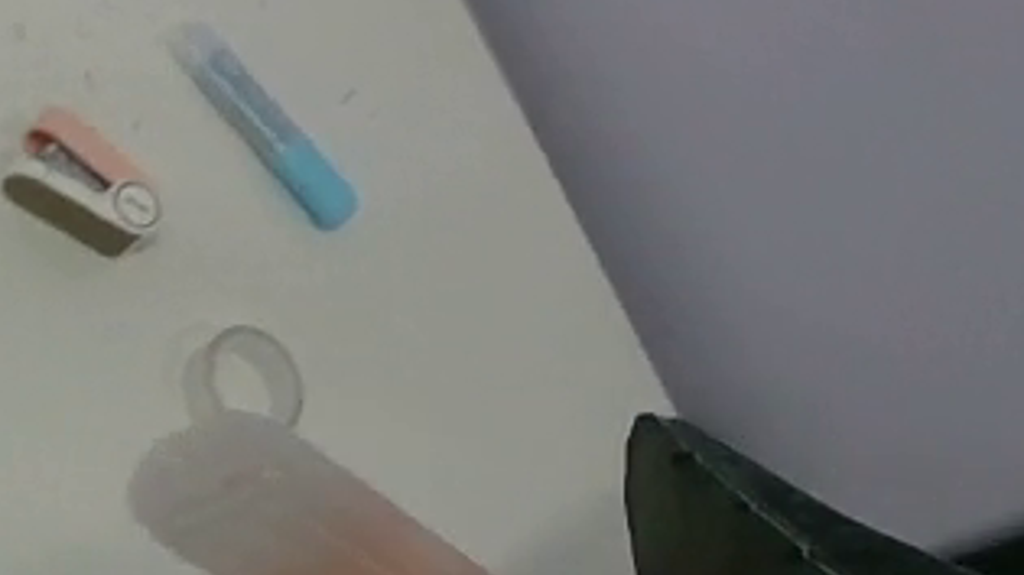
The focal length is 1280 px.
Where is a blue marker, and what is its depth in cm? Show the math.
Position in the image: (199, 47)
Endpoints: (180, 27), (345, 219)
Size in pixels = √((345 − 180)² + (219 − 27)²) = 253 px
True size ≈ 12.2 cm
Distance from the camera = focal length × true size / size in pixels = 1280 × 12.2 / 253 = 61.7 cm
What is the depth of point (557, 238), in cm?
72.1
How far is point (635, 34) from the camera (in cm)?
73.6
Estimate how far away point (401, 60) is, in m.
0.702
